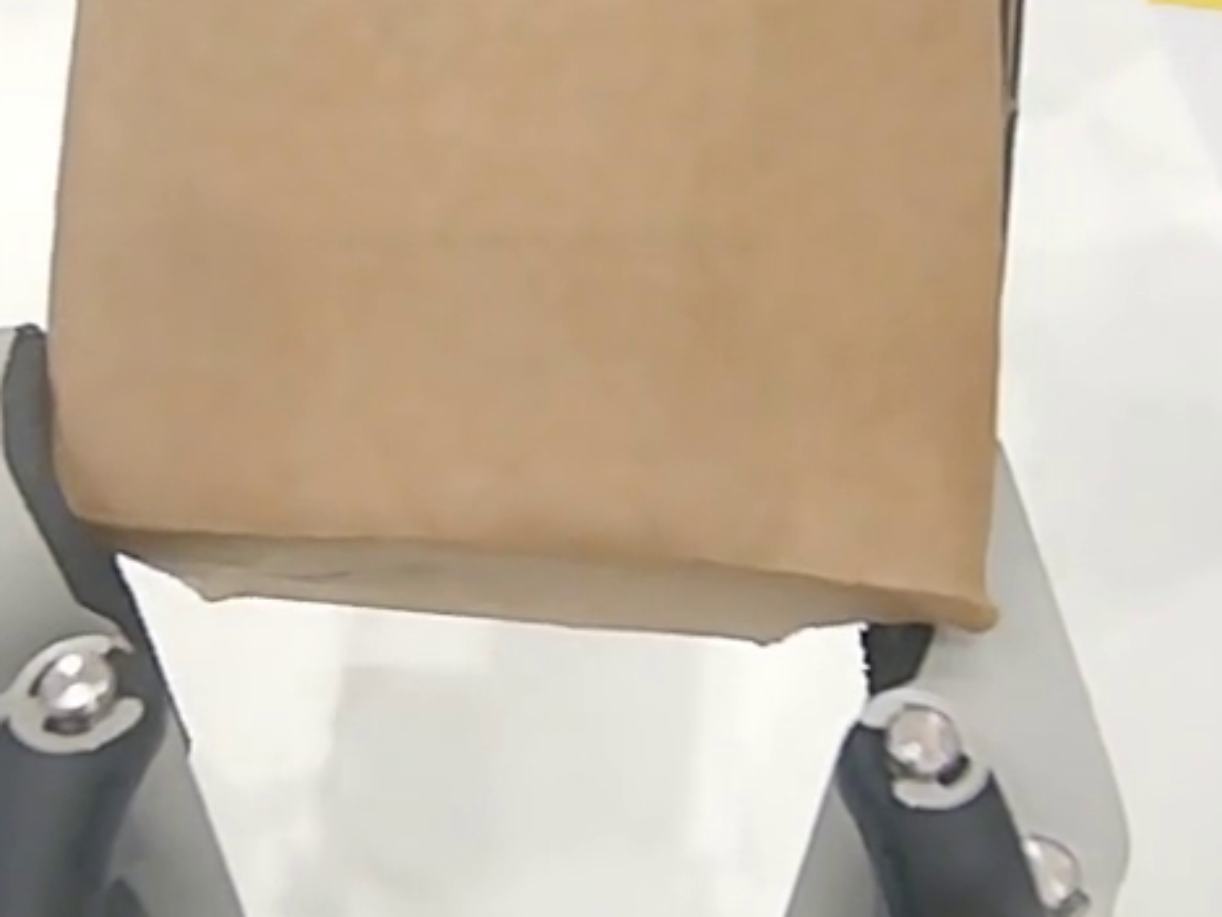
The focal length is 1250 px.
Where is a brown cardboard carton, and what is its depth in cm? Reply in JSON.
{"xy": [535, 141], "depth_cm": 10.0}
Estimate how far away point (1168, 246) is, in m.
0.424
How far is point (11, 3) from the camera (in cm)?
43.0
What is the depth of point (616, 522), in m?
0.097
